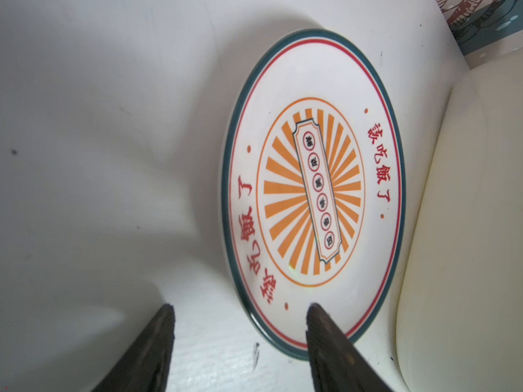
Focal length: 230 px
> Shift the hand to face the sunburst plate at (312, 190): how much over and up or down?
right by 4.8cm / up by 2.0cm
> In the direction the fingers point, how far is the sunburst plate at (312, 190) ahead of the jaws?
about 6.6cm
